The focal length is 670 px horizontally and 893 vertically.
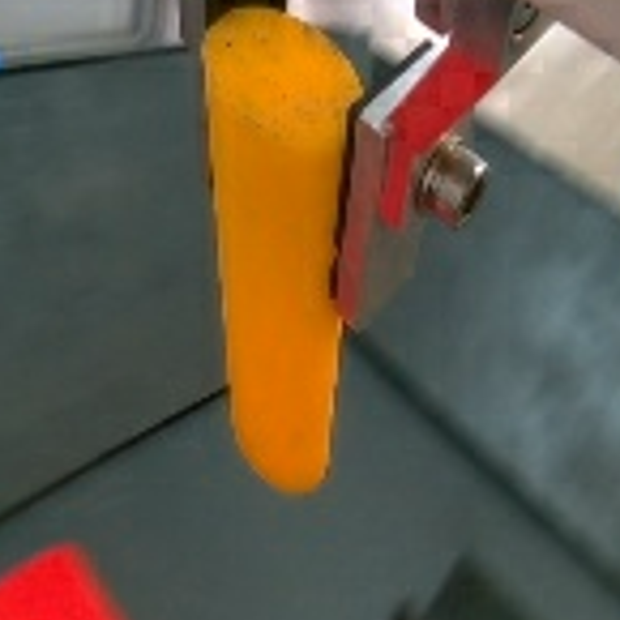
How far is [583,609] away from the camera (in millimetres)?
506

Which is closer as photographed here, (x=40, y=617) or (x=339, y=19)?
(x=40, y=617)

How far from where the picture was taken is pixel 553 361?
1.914ft

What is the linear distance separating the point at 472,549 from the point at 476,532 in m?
0.02

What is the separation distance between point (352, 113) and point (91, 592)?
0.29 m

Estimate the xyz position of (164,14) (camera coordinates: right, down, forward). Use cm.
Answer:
(-22.7, -34.4, 104.2)

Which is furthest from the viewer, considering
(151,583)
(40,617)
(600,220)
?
(600,220)

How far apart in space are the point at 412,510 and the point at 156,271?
24.2 centimetres

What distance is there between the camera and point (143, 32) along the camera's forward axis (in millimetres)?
1067

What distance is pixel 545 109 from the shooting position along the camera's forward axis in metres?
0.69

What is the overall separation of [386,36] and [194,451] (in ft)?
1.52

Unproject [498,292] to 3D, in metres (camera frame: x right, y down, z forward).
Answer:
(0.167, -0.011, 0.614)

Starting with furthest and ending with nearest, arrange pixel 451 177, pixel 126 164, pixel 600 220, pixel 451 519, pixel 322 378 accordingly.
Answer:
pixel 600 220, pixel 451 519, pixel 126 164, pixel 322 378, pixel 451 177

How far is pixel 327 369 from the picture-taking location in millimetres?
161

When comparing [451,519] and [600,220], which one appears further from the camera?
[600,220]

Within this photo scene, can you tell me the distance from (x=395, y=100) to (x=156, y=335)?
0.41 metres

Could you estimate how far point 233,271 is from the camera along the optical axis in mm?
149

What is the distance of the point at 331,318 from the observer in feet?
0.49

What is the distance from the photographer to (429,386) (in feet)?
1.99

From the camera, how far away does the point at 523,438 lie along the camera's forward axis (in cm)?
57.1

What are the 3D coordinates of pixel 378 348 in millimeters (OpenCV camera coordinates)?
(63, 28, 632)

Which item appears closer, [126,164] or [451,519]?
[126,164]

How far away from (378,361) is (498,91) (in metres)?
0.25
